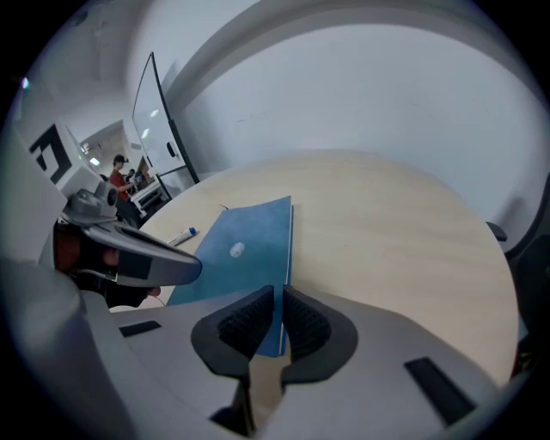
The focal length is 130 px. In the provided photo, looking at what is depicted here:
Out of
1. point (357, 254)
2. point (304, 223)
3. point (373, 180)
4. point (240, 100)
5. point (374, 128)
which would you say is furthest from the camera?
point (240, 100)

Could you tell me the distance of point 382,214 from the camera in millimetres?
170

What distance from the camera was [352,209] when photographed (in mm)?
195

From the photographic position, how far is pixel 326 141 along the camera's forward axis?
559mm

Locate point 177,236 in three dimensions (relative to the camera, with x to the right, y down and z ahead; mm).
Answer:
(-196, 33, 220)

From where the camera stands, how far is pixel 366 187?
238mm

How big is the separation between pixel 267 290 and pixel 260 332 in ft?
0.107

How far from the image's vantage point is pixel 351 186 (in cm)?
25.1

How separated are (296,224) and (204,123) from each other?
47.23 inches

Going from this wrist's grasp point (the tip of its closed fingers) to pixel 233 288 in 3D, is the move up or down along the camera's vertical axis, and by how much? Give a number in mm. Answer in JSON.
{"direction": "down", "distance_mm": 23}

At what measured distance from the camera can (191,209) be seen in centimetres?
34.1

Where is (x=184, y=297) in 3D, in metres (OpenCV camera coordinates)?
(-0.117, 0.099, 0.130)

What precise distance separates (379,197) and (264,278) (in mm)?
242

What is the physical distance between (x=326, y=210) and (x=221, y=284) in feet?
0.606

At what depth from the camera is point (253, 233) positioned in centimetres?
17.9

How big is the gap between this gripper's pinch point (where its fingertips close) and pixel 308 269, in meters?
0.050

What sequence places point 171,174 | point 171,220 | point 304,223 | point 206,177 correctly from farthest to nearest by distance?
point 171,174
point 206,177
point 171,220
point 304,223

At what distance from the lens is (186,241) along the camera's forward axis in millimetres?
219

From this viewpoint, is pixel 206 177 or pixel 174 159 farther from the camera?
pixel 206 177

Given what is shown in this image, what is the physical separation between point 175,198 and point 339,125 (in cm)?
81.5

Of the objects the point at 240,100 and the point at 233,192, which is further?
the point at 240,100

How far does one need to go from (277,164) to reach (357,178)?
318 mm

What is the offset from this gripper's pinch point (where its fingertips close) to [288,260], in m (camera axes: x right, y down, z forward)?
(0.020, -0.007, 0.036)

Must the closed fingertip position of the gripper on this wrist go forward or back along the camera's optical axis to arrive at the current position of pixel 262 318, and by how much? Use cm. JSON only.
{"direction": "back", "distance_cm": 2.2}

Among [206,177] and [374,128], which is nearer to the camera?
[374,128]

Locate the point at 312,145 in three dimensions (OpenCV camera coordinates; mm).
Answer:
(187, -390, 612)

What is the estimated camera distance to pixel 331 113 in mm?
463
